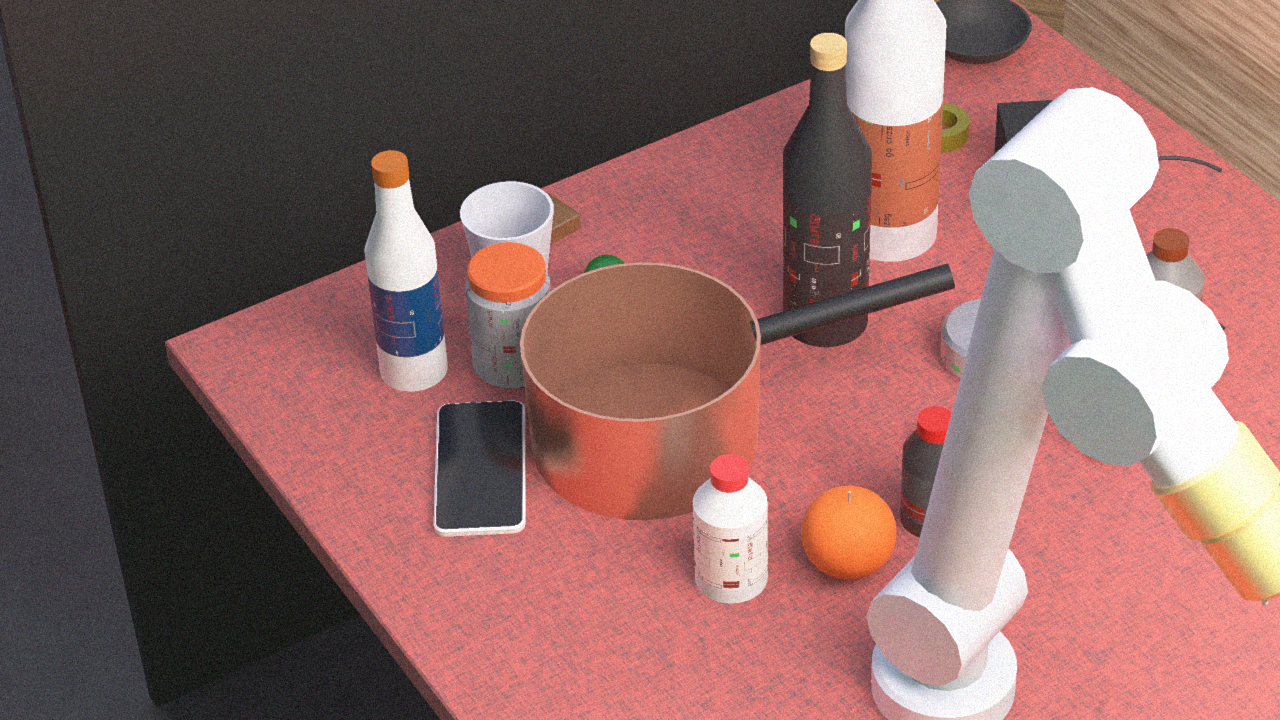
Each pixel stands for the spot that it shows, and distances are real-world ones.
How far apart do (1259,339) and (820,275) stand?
396 millimetres

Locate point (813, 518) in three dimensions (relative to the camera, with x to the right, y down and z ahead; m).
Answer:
(0.139, 0.127, 2.256)

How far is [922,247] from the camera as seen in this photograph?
8.484ft

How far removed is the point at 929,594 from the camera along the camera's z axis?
6.827ft

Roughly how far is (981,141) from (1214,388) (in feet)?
1.304

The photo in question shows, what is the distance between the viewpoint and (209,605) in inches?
123.44

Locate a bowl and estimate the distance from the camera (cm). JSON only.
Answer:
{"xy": [983, 29], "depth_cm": 284.5}

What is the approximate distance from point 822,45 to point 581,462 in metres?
0.397

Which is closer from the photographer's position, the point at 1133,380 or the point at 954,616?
the point at 1133,380

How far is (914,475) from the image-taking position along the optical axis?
2277 mm

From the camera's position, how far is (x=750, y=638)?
88.25 inches

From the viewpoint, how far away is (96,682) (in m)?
3.214

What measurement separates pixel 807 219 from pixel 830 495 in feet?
0.889

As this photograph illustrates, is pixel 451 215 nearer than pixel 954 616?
No

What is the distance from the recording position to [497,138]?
2.973 metres

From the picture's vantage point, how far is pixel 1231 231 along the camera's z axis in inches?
102.34

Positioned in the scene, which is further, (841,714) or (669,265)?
(669,265)

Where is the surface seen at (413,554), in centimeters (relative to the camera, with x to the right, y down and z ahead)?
(-18.7, 16.0, 232.4)
